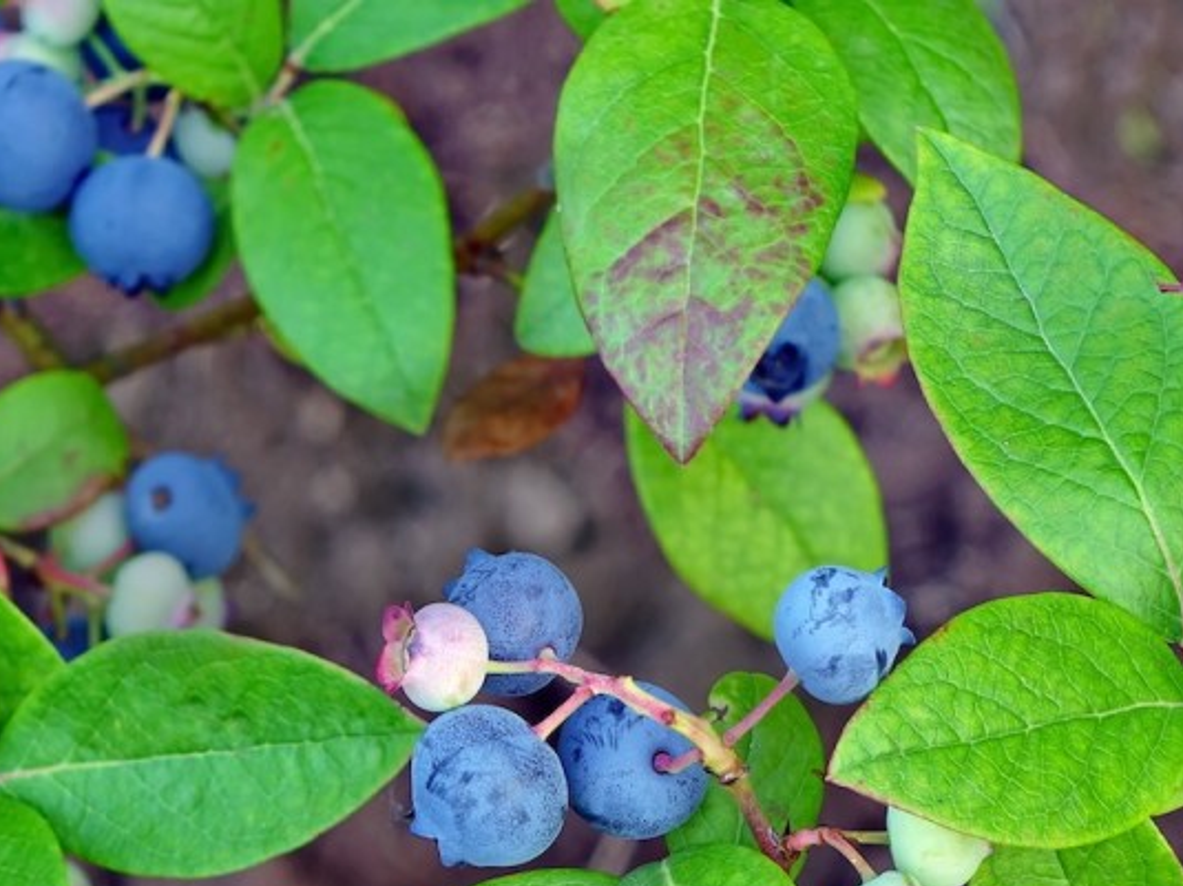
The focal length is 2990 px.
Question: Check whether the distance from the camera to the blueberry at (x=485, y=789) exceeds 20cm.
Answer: yes

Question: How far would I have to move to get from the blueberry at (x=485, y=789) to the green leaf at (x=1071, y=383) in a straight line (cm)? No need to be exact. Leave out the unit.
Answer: 6

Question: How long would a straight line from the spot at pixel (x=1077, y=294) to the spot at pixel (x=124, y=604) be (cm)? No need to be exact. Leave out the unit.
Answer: 12

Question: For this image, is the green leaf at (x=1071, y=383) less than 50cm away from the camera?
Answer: yes

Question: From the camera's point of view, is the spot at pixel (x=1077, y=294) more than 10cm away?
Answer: yes

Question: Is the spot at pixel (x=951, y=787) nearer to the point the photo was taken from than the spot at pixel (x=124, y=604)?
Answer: yes

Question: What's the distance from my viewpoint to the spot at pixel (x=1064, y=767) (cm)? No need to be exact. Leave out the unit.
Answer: 25

